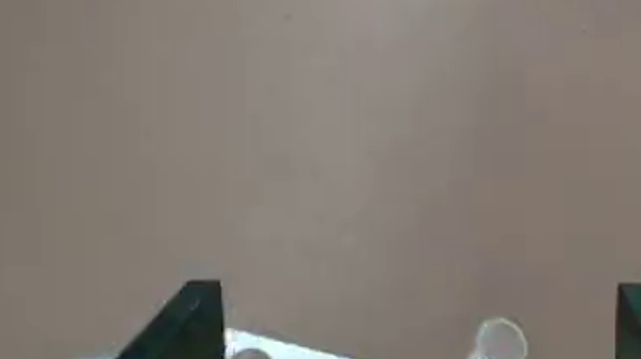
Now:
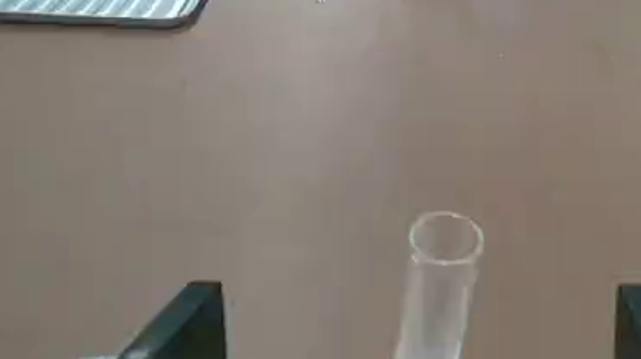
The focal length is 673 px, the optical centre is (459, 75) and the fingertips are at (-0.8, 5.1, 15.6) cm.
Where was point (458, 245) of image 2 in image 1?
[510, 354]
